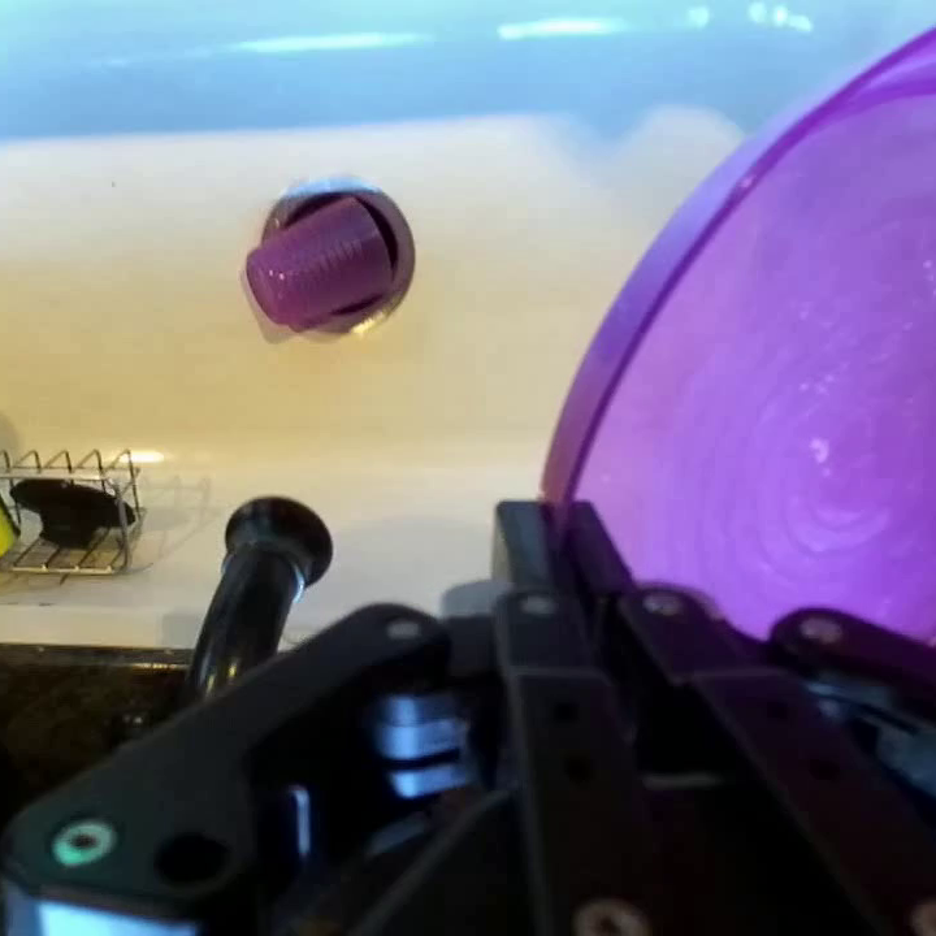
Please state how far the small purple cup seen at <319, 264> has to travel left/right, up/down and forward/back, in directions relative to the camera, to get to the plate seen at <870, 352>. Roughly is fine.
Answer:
Right 5 in; down 5 in; back 19 in
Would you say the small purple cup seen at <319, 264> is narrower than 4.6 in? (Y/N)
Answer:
Y
